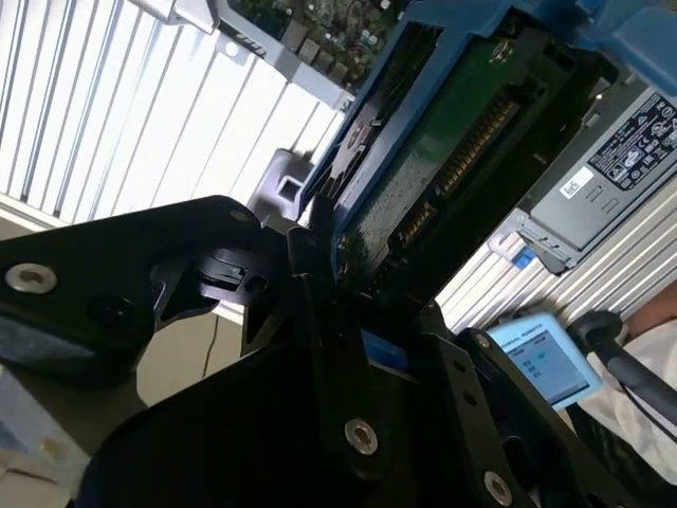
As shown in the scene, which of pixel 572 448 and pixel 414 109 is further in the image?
pixel 414 109

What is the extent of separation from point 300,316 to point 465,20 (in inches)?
3.46

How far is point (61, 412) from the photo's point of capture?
6.0 cm

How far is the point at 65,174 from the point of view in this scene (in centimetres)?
51.7

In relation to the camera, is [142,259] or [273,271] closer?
[142,259]

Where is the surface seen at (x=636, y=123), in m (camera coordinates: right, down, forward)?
(0.229, -0.098, 0.316)

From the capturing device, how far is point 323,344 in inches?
3.22

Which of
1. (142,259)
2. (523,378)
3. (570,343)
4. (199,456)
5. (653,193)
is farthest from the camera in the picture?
(570,343)

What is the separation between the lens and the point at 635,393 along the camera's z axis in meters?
0.576

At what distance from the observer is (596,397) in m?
0.927

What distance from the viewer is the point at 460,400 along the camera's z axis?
86mm

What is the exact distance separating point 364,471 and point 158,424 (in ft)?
0.102

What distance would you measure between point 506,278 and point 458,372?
53.1 cm

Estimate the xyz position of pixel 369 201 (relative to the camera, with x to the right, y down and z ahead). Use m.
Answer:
(0.010, -0.015, 0.128)

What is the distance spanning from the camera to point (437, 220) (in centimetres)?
10.3

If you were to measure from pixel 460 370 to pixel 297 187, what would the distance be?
1.357ft

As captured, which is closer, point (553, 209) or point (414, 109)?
point (414, 109)

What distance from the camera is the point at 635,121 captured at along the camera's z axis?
316mm

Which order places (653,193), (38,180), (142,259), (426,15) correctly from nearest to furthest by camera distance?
(142,259) → (426,15) → (653,193) → (38,180)

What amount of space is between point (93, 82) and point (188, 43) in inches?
4.72

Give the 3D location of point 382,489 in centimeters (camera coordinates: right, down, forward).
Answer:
(0.8, 3.9, 6.9)

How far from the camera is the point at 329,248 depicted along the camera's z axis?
0.125m

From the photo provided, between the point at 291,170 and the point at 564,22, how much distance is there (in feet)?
1.356
